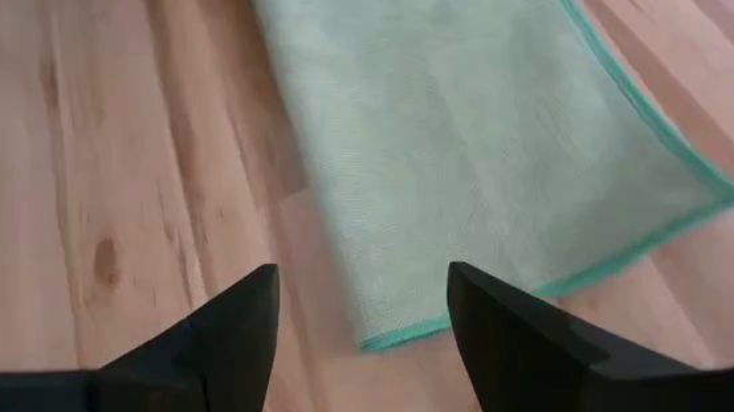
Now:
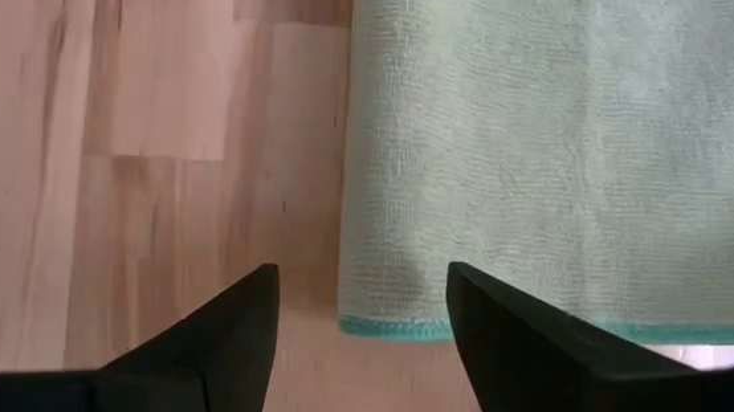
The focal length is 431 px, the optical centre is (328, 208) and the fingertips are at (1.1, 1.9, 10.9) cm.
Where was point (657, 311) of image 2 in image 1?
[572, 265]
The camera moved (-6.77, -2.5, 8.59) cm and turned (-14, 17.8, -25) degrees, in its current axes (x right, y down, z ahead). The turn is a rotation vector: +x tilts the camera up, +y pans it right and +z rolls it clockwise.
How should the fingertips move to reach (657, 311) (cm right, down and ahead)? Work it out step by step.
Same point in image 1: (572, 265)
Lens distortion: small
With the camera's turn undone = (572, 265) rotated by (14, -17.8, 25) degrees = (399, 220)
Parallax in x = 399 - 657 = -258 px
Pixels from centre = 399 - 328 = 71 px
Depth = (focal length * move right - pixels from centre * move ahead) / parallax = (431 * (-6.77) - 71 * 8.59) / (-258) = (-2917.87 - 609.89) / (-258) = -3527.76 / (-258) = 13.7 cm
Right of the camera = (x - centre x) * depth / focal length = (657 - 328) * 13.7 / 431 = 10.5 cm
Down from the camera = (y - centre y) * depth / focal length = (311 - 208) * 13.7 / 431 = 3.3 cm
From the fingertips = (right, down, depth) - fingertips = (10.5, 3.3, 13.7) - (1.1, 1.9, 10.9) = (9.4, 1.4, 2.8) cm
Between the fingers? no
